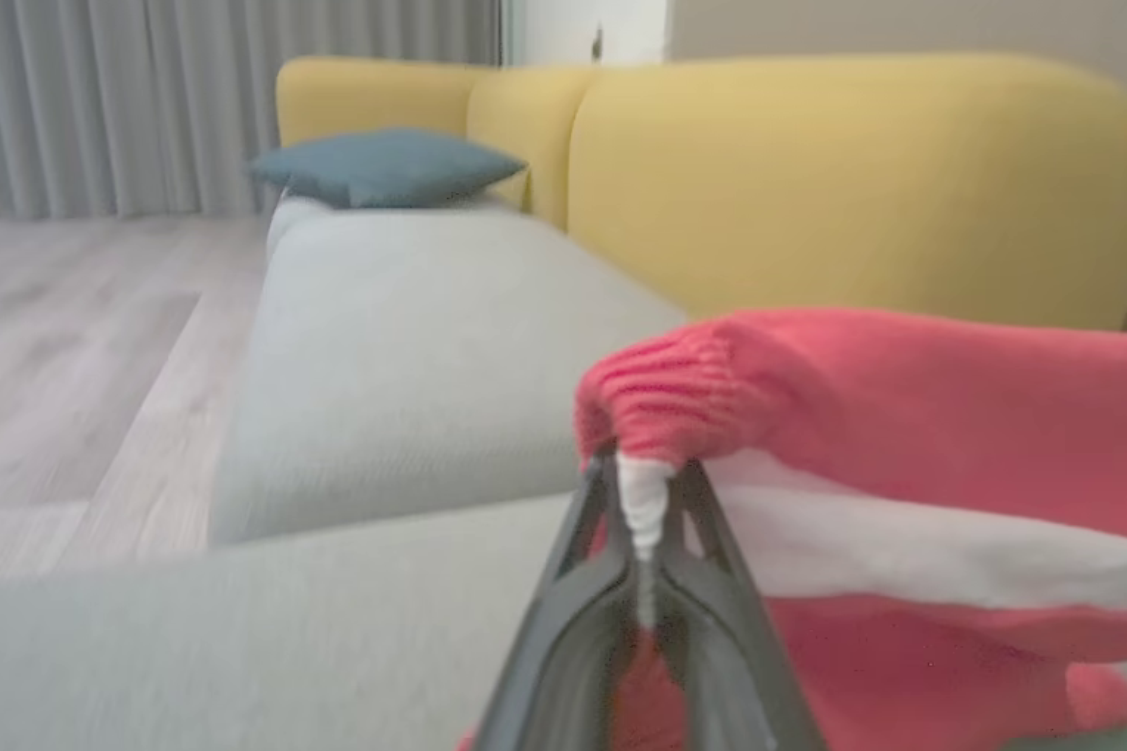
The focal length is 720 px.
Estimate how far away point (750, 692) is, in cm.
6.5
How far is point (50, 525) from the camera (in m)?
1.011
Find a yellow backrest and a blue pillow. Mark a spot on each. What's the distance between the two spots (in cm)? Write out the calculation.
Yellow backrest: pixel (893, 182), depth ≈ 67.9 cm
Blue pillow: pixel (394, 167), depth ≈ 157.3 cm
Offset across the image ≈ 83.5 cm
Depth offset = 157.3 − 67.9 = 89.4 cm
Distance = √(offset across the image² + depth offset²) = √(83.5² + 89.4²) = 122.3 cm
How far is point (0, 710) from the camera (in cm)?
28.1
